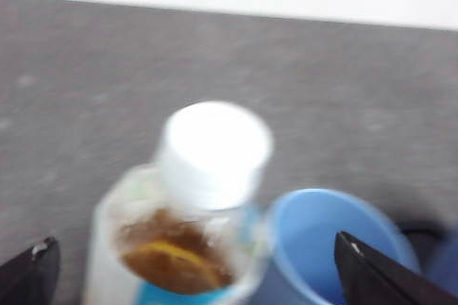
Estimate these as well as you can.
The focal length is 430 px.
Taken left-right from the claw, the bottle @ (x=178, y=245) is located 0.008 metres to the left.
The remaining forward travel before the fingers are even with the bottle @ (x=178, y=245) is 0.016 metres.
